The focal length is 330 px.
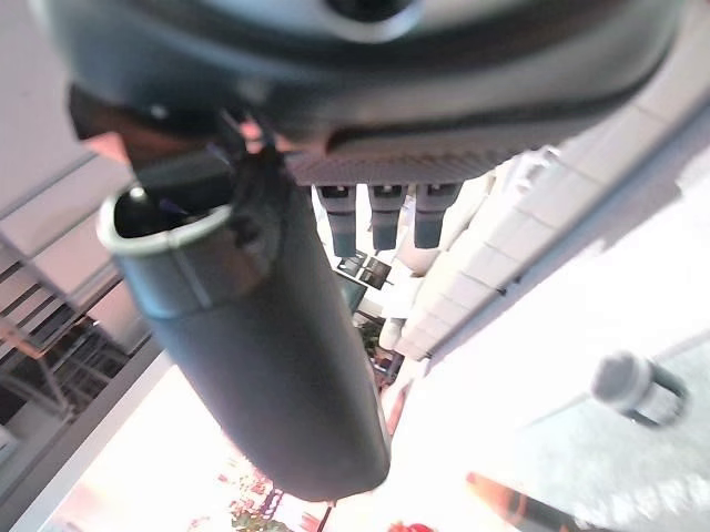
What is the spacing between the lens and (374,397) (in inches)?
3.68

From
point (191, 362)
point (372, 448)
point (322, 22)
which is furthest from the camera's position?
point (372, 448)

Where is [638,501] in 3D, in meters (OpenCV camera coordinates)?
(0.255, 0.203, 0.288)

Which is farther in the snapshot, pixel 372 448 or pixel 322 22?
pixel 372 448

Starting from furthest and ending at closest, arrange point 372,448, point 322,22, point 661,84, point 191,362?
point 661,84 > point 372,448 > point 191,362 > point 322,22

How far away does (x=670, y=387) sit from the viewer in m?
0.30

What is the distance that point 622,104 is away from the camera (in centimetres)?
6.3

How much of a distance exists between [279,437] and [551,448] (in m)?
0.49

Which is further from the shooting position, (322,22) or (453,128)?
(453,128)

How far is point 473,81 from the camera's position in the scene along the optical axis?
0.169ft

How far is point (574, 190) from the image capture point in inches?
47.50

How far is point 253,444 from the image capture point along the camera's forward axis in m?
0.08

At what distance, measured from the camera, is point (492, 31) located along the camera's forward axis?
47mm

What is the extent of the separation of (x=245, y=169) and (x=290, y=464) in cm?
7.3

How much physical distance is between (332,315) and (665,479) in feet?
1.23

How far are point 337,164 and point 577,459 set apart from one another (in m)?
0.47

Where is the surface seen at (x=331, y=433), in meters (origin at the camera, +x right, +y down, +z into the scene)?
(-0.005, 0.040, 0.083)

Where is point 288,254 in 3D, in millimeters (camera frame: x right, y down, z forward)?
(-12, -4, 61)

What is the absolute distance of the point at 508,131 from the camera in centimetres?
6.4

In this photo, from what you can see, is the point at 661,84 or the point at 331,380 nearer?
the point at 331,380

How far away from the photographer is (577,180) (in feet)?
3.86

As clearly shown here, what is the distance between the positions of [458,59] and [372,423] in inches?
3.37
